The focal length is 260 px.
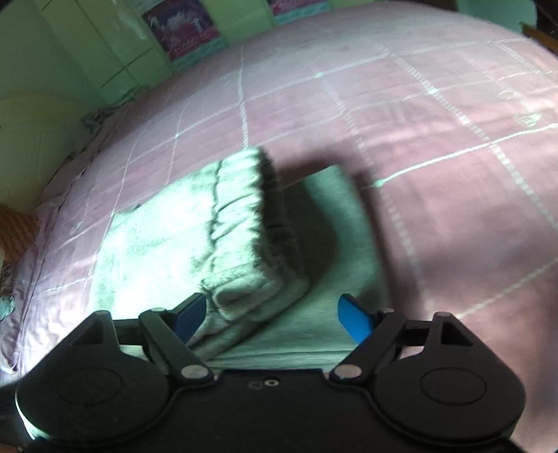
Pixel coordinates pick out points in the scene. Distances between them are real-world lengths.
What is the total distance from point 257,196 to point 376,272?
0.102 m

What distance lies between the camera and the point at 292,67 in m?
0.474

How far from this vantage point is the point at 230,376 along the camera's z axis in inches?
2.26

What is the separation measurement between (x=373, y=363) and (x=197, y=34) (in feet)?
5.859

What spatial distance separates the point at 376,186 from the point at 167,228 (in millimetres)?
197

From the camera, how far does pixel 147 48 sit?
113.6cm

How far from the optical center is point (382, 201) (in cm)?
22.1

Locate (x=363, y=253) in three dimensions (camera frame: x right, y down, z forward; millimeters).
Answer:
(67, 10, 188)

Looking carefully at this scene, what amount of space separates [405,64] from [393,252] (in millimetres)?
372

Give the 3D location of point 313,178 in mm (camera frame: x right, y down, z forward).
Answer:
(36, -59, 239)

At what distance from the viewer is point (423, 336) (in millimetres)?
81

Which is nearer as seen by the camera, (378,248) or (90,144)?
(378,248)

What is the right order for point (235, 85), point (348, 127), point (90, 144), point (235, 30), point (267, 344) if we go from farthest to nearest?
point (235, 30)
point (90, 144)
point (235, 85)
point (348, 127)
point (267, 344)

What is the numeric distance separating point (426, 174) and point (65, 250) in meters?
0.718

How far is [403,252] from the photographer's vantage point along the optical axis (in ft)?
0.618

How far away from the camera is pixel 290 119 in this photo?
360 millimetres

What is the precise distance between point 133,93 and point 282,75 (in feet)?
4.618

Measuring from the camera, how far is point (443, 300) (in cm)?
15.7

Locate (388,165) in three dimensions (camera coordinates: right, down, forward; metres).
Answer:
(0.115, -0.077, 0.238)

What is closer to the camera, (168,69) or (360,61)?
(360,61)

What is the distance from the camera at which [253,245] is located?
158 mm

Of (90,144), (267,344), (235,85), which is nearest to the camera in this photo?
(267,344)

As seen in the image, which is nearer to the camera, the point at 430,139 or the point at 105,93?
the point at 430,139
